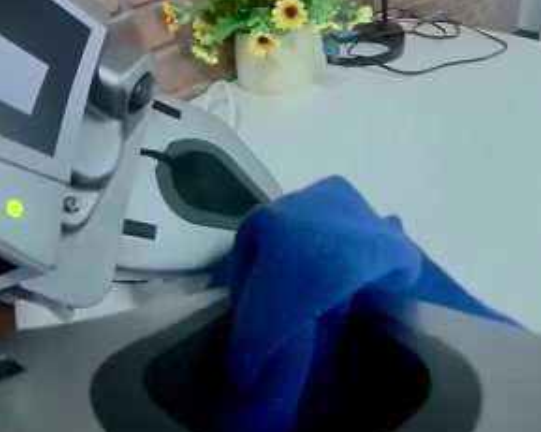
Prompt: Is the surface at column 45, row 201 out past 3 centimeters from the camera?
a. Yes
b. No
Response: a

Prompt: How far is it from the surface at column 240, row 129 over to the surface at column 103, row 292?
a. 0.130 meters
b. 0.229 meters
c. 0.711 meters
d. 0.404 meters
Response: b

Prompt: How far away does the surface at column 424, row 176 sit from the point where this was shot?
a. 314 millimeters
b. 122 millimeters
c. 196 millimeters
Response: c

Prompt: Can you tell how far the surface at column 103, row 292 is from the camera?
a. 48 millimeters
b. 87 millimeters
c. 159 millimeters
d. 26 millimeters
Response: b

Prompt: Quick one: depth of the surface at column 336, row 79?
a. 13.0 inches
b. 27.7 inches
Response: a

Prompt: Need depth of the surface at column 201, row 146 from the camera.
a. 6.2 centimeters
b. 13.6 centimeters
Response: b

